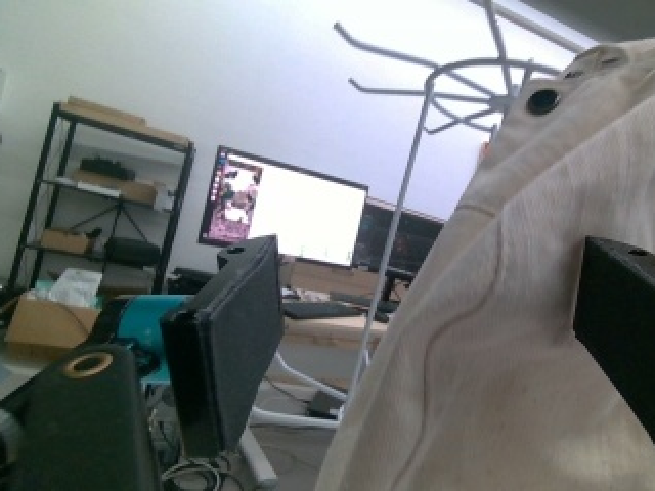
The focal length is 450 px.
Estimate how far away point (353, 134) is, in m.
3.127
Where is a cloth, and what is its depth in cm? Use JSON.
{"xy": [610, 205], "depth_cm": 11.1}
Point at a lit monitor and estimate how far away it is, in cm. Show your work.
Position in the image: (283, 211)
Edge pixels: (210, 194), (358, 226)
Size in pixels = √((358 − 210)² + (226 − 194)²) = 151 px
Physical size ≈ 59.2 cm
Distance = focal length × physical size ÷ size in pixels = 450 × 59.2 ÷ 151 = 176.4 cm
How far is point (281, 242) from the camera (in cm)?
174.6
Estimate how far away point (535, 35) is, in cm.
359.8
